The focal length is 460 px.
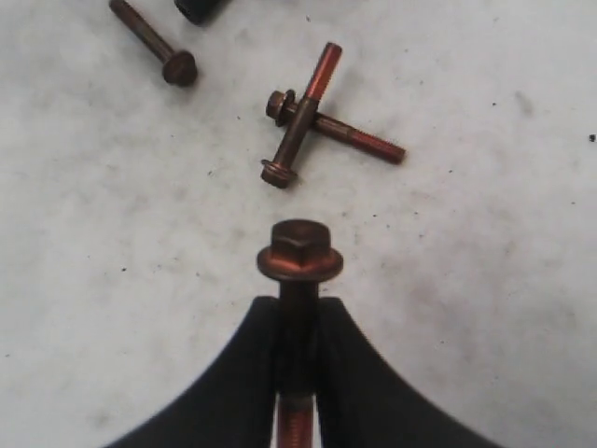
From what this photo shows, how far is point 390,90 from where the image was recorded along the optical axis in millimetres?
239

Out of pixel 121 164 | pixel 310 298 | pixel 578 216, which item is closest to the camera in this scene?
pixel 310 298

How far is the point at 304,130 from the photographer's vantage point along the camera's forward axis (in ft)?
0.744

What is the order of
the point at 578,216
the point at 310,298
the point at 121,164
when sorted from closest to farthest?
the point at 310,298
the point at 578,216
the point at 121,164

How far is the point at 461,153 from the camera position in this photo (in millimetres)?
227

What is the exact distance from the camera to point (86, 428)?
0.753 ft

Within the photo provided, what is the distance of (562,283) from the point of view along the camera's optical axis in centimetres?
20.8

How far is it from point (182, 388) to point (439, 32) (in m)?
0.225

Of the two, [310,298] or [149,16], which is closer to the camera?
[310,298]

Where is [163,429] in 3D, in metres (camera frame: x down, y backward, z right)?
(0.031, -0.062, -0.018)

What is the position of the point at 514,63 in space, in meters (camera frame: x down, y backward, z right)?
(-0.071, -0.232, 0.108)

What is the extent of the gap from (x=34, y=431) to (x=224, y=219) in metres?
0.144

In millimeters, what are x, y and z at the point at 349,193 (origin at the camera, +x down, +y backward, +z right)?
(-5, -232, 25)

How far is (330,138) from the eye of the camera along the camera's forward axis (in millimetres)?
239

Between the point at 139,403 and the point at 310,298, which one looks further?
the point at 139,403

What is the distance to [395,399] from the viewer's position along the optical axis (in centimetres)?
7.2

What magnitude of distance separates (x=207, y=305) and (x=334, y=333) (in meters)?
0.150

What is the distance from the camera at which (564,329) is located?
0.204m

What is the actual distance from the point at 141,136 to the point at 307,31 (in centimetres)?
11.0

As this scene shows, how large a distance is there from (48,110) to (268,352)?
24.5cm

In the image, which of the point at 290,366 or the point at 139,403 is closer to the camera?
the point at 290,366

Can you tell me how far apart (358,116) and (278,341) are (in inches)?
6.36

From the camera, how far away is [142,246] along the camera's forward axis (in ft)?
0.802
